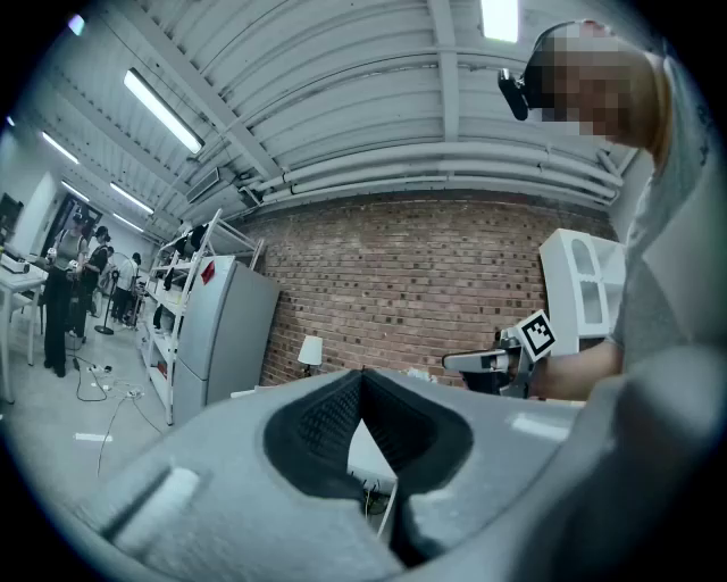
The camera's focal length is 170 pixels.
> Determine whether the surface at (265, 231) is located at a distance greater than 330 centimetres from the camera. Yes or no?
no
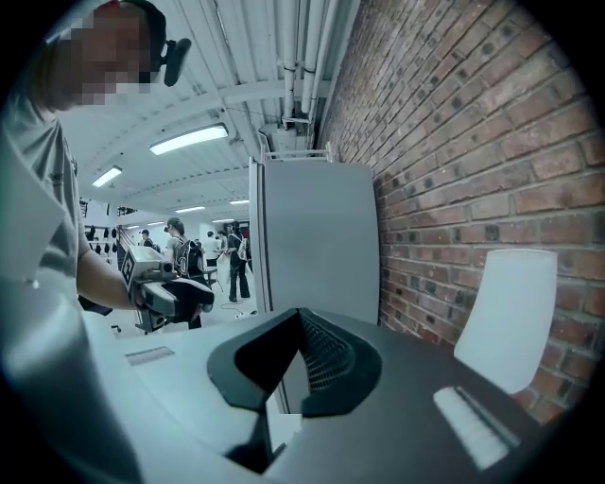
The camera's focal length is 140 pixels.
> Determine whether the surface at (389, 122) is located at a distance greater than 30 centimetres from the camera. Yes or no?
yes
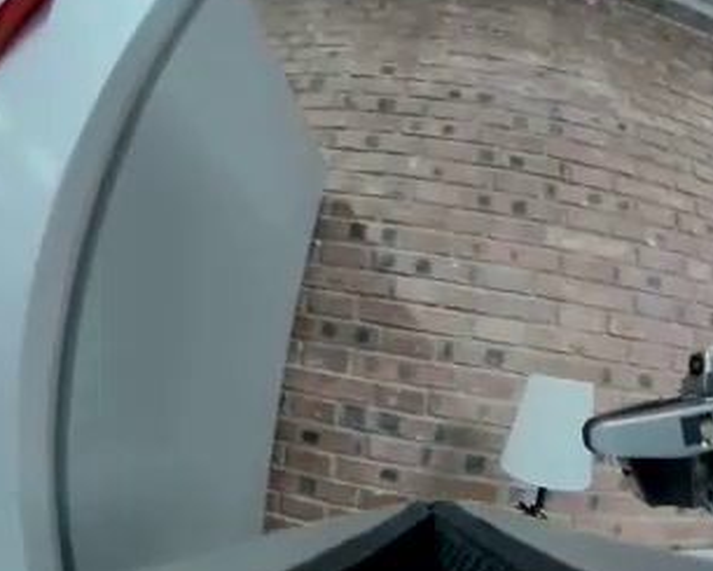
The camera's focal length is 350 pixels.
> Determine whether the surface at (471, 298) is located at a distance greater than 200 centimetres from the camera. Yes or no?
no
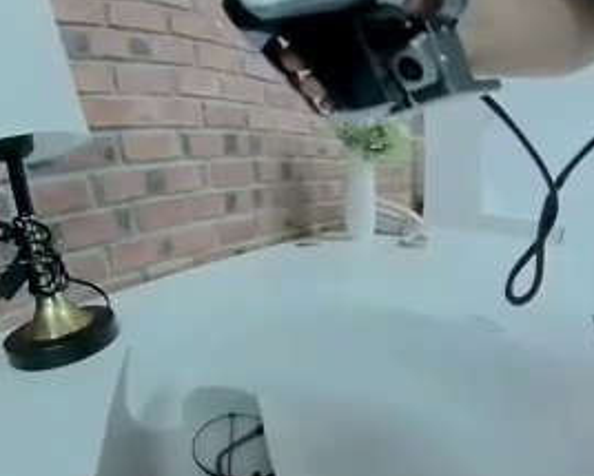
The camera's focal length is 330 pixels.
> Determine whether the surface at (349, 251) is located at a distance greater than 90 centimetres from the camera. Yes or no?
no
